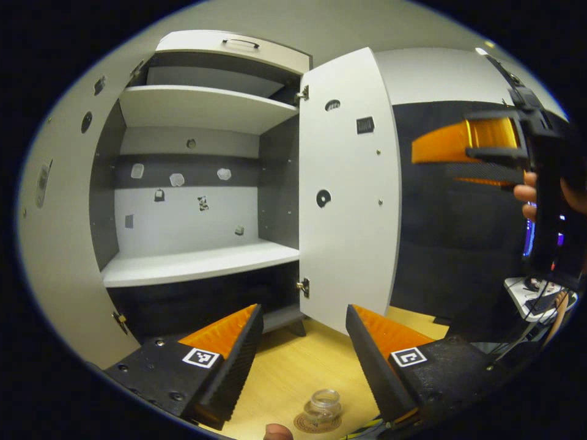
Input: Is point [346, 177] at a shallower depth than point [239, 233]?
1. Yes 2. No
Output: 1
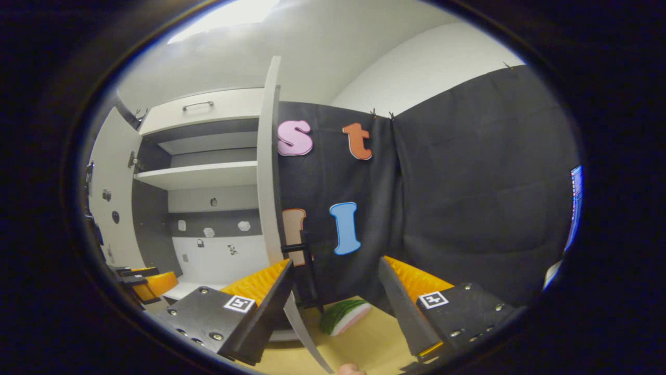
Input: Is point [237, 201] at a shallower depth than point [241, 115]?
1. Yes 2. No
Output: 2
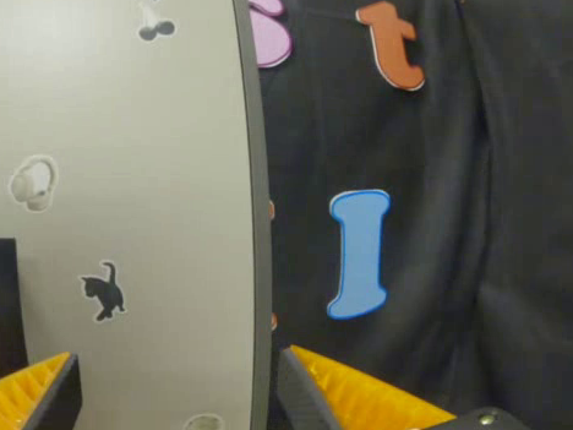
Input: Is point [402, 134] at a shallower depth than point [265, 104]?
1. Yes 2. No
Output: 2
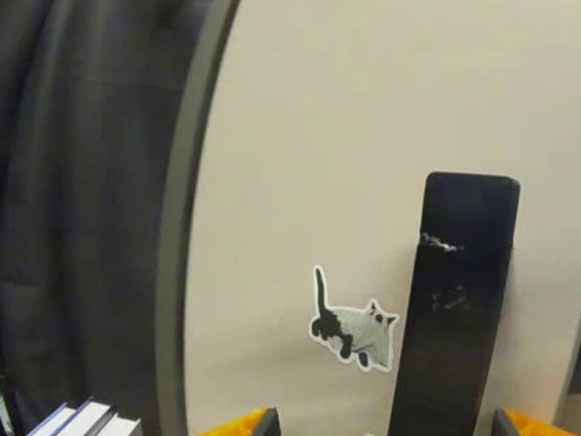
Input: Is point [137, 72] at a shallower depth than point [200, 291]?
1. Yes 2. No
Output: 2
